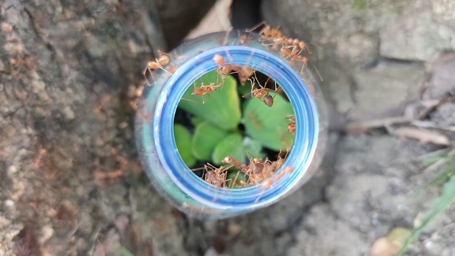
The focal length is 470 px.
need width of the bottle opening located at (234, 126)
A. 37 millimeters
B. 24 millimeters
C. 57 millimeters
B
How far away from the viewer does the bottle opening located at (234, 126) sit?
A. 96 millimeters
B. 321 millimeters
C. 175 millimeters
A
